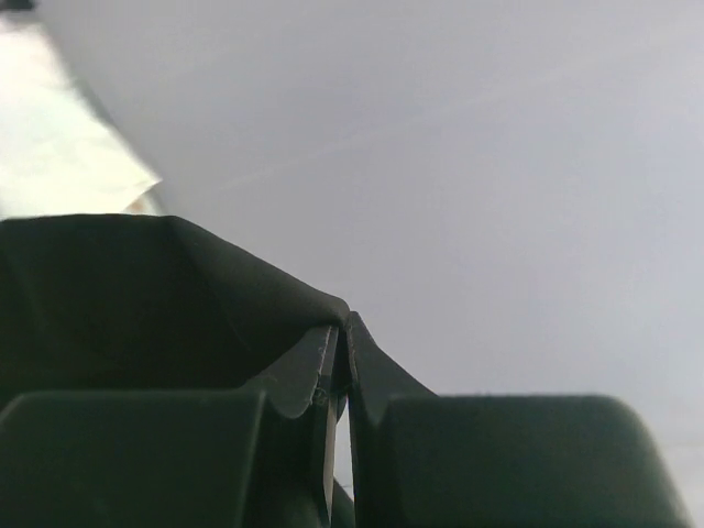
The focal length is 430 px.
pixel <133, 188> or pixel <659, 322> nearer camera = pixel <133, 188>
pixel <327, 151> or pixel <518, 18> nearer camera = pixel <518, 18>
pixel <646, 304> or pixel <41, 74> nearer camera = pixel <41, 74>
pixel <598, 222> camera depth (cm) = 67
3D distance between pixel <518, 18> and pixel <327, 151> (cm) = 31
